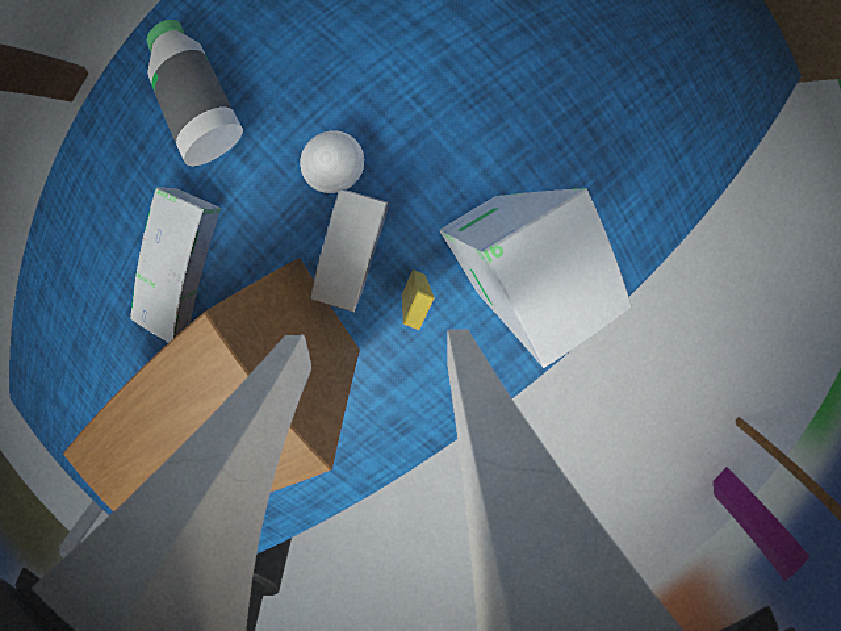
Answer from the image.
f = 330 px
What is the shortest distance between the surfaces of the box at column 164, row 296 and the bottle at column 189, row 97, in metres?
0.02 meters

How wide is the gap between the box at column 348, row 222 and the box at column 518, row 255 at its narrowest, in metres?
0.04 meters

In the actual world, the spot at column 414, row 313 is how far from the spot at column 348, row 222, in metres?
0.06 meters

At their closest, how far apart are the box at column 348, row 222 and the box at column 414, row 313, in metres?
0.03 meters

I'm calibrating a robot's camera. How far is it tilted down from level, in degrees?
71 degrees

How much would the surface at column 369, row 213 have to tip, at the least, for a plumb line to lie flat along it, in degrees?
90 degrees

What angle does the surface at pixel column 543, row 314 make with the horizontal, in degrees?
0 degrees

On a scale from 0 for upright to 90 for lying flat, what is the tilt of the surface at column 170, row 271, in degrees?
90 degrees

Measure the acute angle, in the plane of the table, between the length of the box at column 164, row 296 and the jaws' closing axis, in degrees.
61 degrees

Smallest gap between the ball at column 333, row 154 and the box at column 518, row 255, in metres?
0.06 meters

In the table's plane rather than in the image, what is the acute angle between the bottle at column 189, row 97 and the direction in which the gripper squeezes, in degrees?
63 degrees

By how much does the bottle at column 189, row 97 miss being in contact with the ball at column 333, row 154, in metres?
0.05 meters

